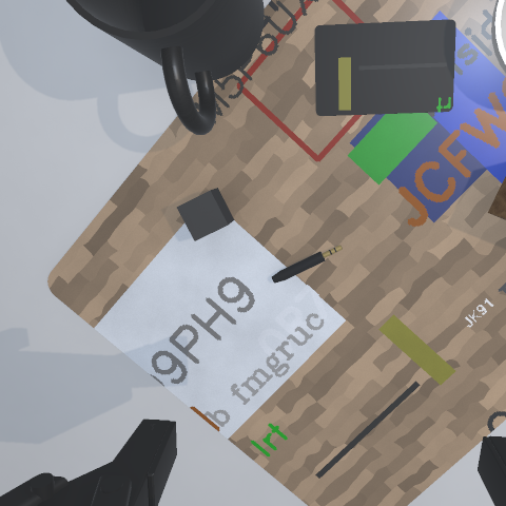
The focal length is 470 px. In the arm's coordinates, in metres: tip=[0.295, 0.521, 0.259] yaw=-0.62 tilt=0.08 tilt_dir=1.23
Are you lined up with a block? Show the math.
Block: at (206, 214)
Spot straight below the gripper: (318, 270)
Offset right in the image ~ -0.072 m
Offset up in the image ~ 0.039 m
Image right, in the arm's axes = (cos(yaw), sin(yaw)) = (cos(-0.62), sin(-0.62)) = (0.814, -0.581)
Image up, in the arm's axes = (-sin(yaw), cos(yaw)) = (0.581, 0.814)
Move = offset right * image right + offset up * image up = -0.072 * (0.814, -0.581) + 0.039 * (0.581, 0.814) = (-0.036, 0.074) m
New position = tip + move = (0.295, 0.521) + (-0.036, 0.074) = (0.259, 0.595) m
Length of the move = sqrt((-0.036)**2 + 0.074**2) = 0.082 m
Lined up (within 0.02 m)? 0.082 >= 0.02, so no
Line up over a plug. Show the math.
Plug: at (304, 265)
Spot straight below the gripper: (318, 270)
Offset right in the image ~ -0.010 m
Offset up in the image ~ 0.005 m
Image right, in the arm's axes = (cos(yaw), sin(yaw)) = (cos(-0.62), sin(-0.62)) = (0.814, -0.581)
Image up, in the arm's axes = (-sin(yaw), cos(yaw)) = (0.581, 0.814)
Move = offset right * image right + offset up * image up = -0.010 * (0.814, -0.581) + 0.005 * (0.581, 0.814) = (-0.005, 0.010) m
New position = tip + move = (0.295, 0.521) + (-0.005, 0.010) = (0.290, 0.531) m
Length of the move = sqrt((-0.005)**2 + 0.010**2) = 0.011 m
Already lined up (within 0.02 m)? 0.011 < 0.02, so yes
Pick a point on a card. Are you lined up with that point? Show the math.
Card: at (385, 67)
Spot straight below the gripper: (318, 270)
Offset right in the image ~ 0.036 m
Offset up in the image ~ 0.132 m
Image right, in the arm's axes = (cos(yaw), sin(yaw)) = (cos(-0.62), sin(-0.62)) = (0.814, -0.581)
Image up, in the arm's axes = (-sin(yaw), cos(yaw)) = (0.581, 0.814)
Move = offset right * image right + offset up * image up = 0.036 * (0.814, -0.581) + 0.132 * (0.581, 0.814) = (0.106, 0.087) m
New position = tip + move = (0.295, 0.521) + (0.106, 0.087) = (0.401, 0.608) m
Length of the move = sqrt(0.106**2 + 0.087**2) = 0.137 m
Lined up (within 0.02 m)? 0.137 >= 0.02, so no
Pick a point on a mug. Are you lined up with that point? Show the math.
Mug: at (198, 37)
Spot straight below the gripper: (318, 270)
Offset right in the image ~ -0.060 m
Offset up in the image ~ 0.127 m
Image right, in the arm's axes = (cos(yaw), sin(yaw)) = (cos(-0.62), sin(-0.62)) = (0.814, -0.581)
Image up, in the arm's axes = (-sin(yaw), cos(yaw)) = (0.581, 0.814)
Move = offset right * image right + offset up * image up = -0.060 * (0.814, -0.581) + 0.127 * (0.581, 0.814) = (0.025, 0.138) m
New position = tip + move = (0.295, 0.521) + (0.025, 0.138) = (0.320, 0.659) m
Length of the move = sqrt(0.025**2 + 0.138**2) = 0.140 m
Lined up (within 0.02 m)? 0.140 >= 0.02, so no
